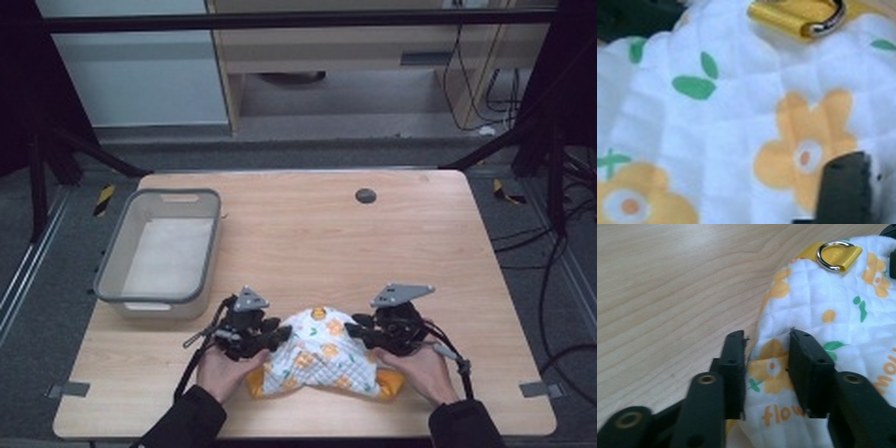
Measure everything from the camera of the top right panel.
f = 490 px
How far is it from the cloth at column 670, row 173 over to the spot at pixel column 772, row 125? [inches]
0.9
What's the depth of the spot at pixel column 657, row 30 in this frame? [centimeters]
17.0
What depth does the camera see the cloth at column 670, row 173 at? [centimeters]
10.4
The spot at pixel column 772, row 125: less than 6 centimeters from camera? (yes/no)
no
